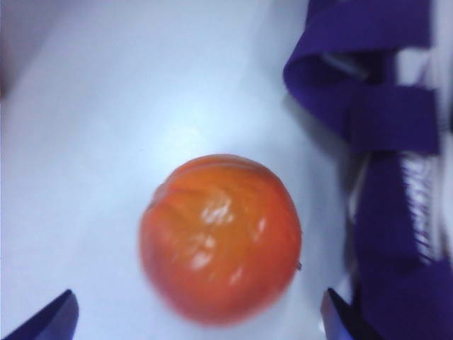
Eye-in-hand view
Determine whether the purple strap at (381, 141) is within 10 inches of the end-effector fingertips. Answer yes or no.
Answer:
Yes
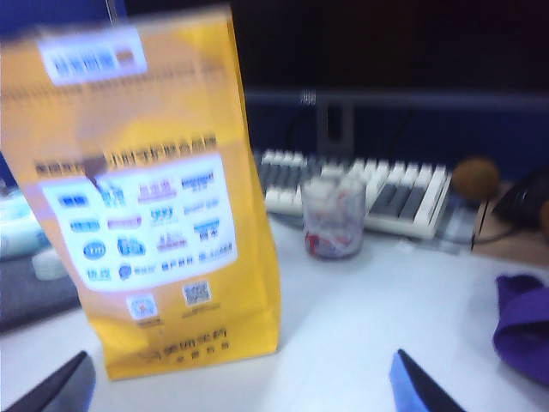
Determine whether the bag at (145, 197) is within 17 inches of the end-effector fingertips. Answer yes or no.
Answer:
Yes
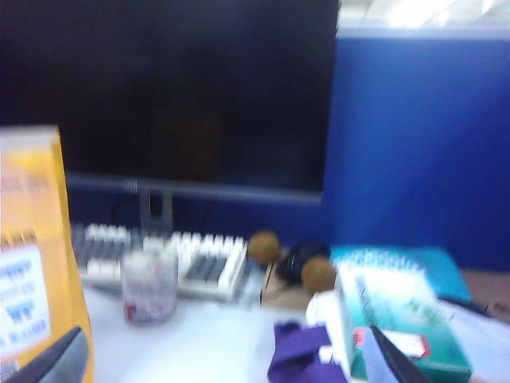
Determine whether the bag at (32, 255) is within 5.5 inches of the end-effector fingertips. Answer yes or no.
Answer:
No
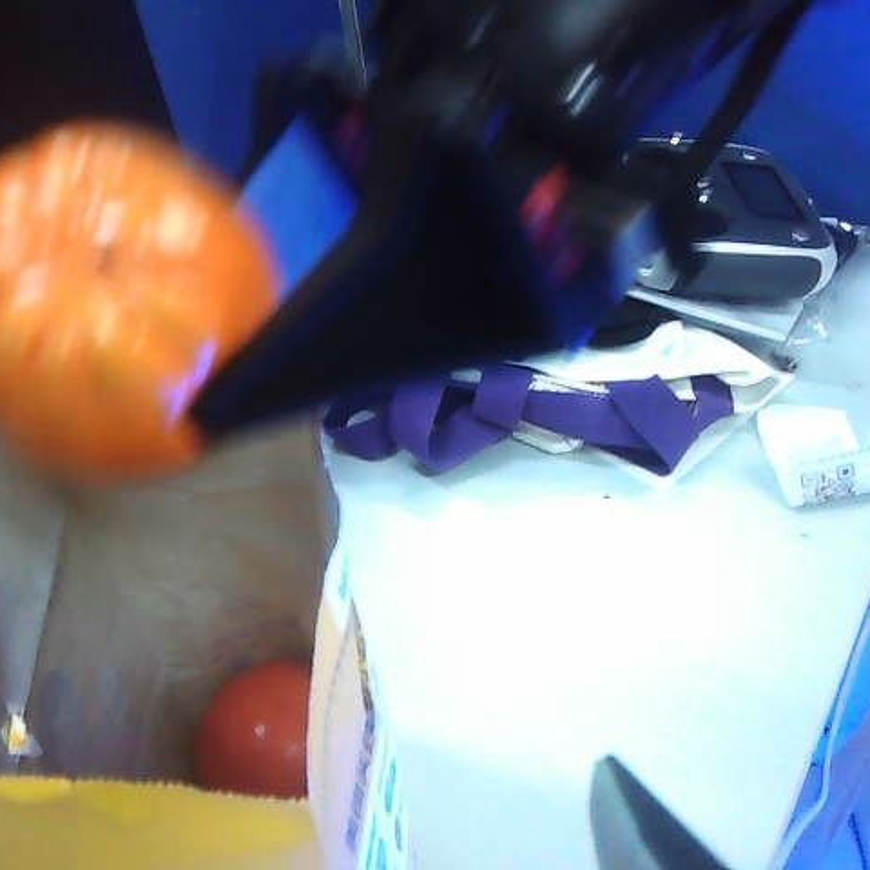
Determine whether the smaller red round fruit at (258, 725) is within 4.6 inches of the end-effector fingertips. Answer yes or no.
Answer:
No
